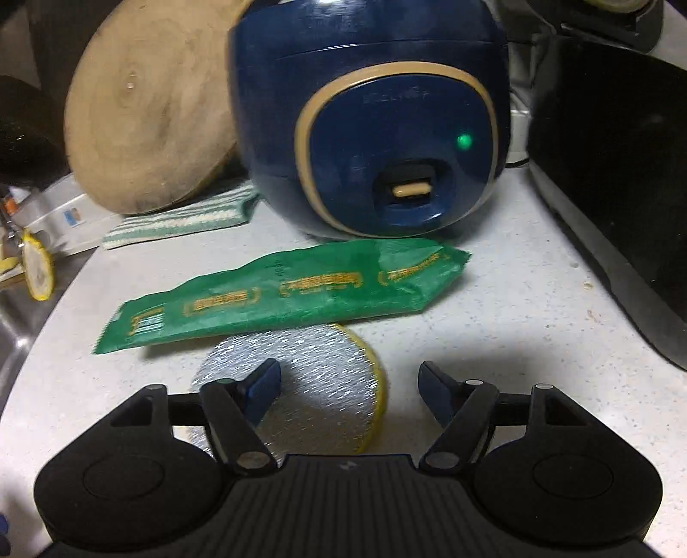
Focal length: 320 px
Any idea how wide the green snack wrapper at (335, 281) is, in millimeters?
44 millimeters
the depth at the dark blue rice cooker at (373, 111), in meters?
0.136 meters
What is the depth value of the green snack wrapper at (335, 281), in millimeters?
175 millimeters
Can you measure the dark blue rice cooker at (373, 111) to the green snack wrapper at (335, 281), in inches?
3.6 inches
